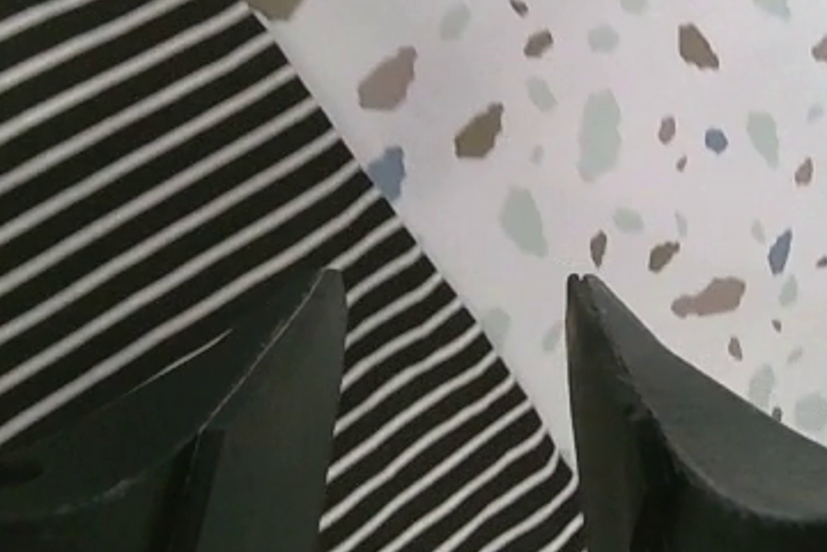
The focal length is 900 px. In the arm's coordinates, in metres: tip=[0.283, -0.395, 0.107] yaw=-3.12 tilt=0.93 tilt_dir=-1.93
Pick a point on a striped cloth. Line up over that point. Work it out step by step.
Striped cloth: pixel (40, 152)
Spot straight below the gripper: (303, 238)
Gap right in the picture ~ -0.061 m
Gap up in the picture ~ 0.021 m
Picture right, in the arm's axes = (cos(yaw), sin(yaw)) = (cos(-3.12), sin(-3.12)) = (-1.000, -0.022)
Picture up, in the arm's axes = (-sin(yaw), cos(yaw)) = (0.022, -1.000)
Move = gap right * picture right + gap up * picture up = -0.061 * (-1.000, -0.022) + 0.021 * (0.022, -1.000) = (0.061, -0.020) m
Target = tip + move = (0.283, -0.395) + (0.061, -0.020) = (0.344, -0.415) m
Distance to move = sqrt(0.061**2 + (-0.020)**2) = 0.064 m
Already lined up (within 0.02 m)? 0.064 >= 0.02, so no
